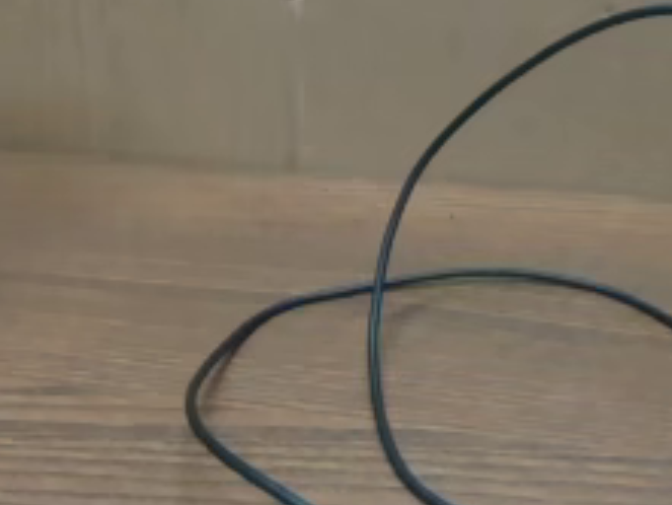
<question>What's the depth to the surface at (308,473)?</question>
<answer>393 mm</answer>
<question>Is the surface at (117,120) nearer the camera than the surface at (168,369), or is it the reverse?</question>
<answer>the surface at (168,369)</answer>
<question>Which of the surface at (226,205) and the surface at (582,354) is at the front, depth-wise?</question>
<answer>the surface at (582,354)</answer>
